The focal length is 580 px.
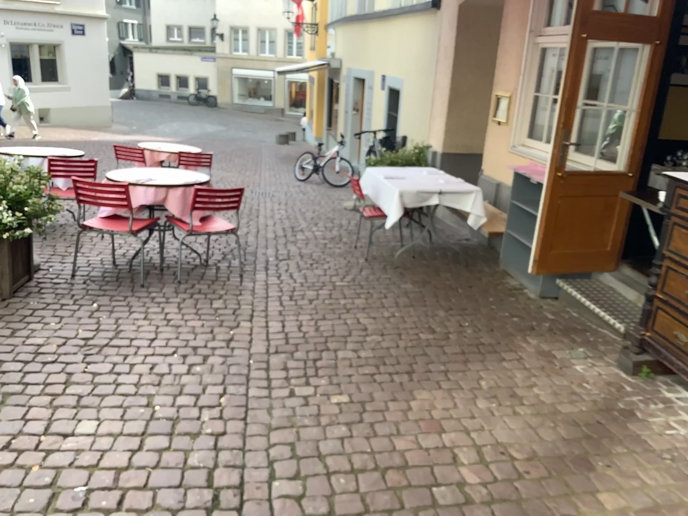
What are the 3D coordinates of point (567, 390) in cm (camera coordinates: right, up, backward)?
(114, -66, -289)

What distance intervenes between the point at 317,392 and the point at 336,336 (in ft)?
2.49

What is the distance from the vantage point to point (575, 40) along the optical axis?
138 inches

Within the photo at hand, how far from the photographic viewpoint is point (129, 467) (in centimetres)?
210

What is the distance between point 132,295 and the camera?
401 centimetres

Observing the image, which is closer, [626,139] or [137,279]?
[626,139]

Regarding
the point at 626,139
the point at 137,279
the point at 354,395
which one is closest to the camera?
the point at 354,395

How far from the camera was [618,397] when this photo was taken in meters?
2.81

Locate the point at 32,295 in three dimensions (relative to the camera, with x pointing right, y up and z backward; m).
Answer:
(-2.03, -0.25, -3.83)

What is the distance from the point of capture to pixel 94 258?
489 cm

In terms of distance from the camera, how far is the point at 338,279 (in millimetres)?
4691

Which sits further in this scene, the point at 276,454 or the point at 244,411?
the point at 244,411

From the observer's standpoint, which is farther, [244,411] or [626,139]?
[626,139]

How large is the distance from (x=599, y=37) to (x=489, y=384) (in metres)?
2.25

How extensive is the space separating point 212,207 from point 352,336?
5.47 feet

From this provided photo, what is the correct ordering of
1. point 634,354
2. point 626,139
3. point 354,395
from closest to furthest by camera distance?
point 354,395 < point 634,354 < point 626,139

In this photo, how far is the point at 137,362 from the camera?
297 cm

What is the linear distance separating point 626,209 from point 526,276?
96cm

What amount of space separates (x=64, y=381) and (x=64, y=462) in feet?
2.21

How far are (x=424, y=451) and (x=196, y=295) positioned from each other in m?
2.34

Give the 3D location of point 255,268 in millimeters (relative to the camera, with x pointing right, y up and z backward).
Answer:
(-705, -89, -4910)

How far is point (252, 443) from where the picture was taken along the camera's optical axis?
7.64ft

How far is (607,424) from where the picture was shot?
256cm
